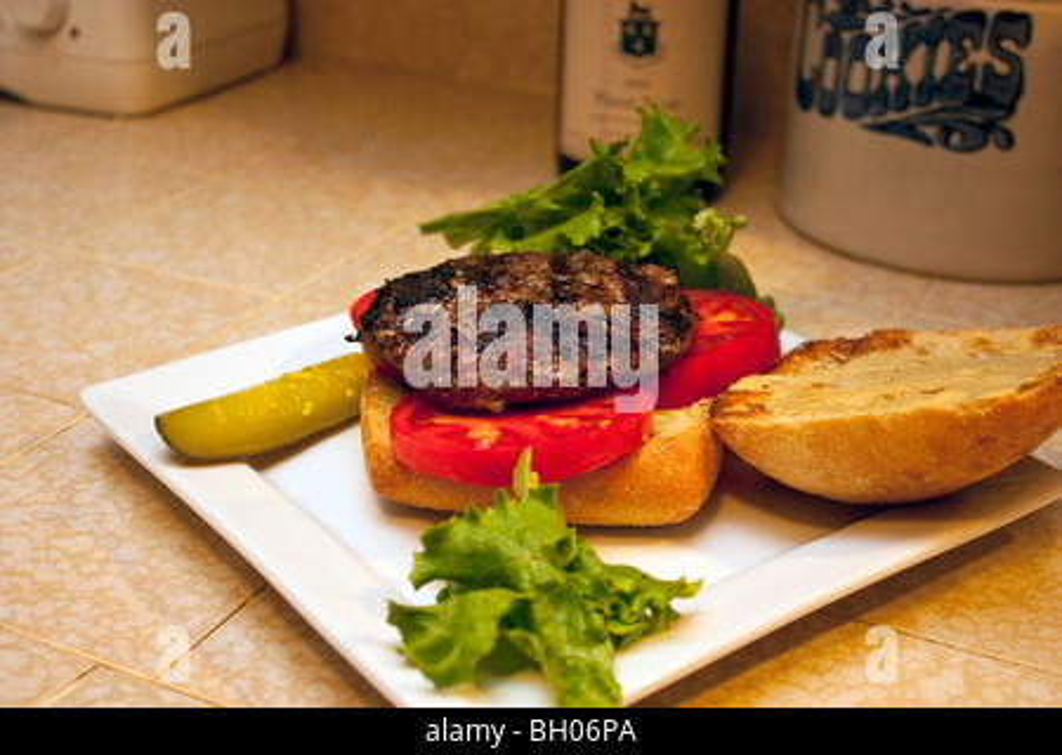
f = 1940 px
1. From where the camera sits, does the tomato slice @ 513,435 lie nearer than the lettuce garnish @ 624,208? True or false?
true
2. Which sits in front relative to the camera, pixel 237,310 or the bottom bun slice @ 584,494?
the bottom bun slice @ 584,494
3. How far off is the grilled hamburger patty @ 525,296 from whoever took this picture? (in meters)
0.587 meters
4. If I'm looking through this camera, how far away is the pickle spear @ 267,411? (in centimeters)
60.7 centimeters
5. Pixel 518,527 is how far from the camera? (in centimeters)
52.2 centimeters
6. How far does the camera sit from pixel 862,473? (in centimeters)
55.7 centimeters
